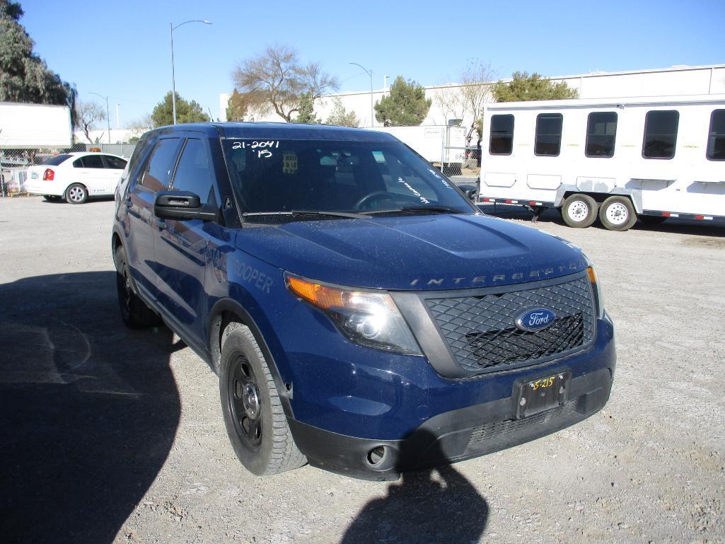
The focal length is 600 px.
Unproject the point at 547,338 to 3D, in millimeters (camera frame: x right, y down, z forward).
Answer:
(873, 313, 2820)

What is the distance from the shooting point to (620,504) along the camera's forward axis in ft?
9.86

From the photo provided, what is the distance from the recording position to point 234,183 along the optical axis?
11.8ft

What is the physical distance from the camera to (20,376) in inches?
180

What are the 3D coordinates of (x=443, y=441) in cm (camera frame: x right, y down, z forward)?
(35, 73, 257)

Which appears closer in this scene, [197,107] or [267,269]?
[267,269]

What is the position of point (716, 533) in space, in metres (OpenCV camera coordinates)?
(1.64, 1.21, 2.78)

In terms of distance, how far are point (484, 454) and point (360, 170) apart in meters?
2.09

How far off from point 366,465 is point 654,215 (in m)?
12.4

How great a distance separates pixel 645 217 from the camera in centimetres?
1493

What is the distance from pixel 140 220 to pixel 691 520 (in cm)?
431

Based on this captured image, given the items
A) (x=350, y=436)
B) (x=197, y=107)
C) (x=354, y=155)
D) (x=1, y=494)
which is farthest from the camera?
(x=197, y=107)

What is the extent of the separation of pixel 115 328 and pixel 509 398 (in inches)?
172

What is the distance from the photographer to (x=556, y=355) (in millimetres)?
2842

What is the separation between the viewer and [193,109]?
62.8 metres

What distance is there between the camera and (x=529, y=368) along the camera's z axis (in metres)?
2.72

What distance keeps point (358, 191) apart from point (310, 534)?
2.10m

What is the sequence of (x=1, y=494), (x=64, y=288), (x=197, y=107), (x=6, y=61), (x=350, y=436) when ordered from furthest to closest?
1. (x=197, y=107)
2. (x=6, y=61)
3. (x=64, y=288)
4. (x=1, y=494)
5. (x=350, y=436)

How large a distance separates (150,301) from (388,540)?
288 cm

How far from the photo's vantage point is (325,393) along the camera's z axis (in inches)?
102

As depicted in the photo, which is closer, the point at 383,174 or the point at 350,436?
the point at 350,436

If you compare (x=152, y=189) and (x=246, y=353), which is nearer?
(x=246, y=353)

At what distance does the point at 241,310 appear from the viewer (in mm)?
3021
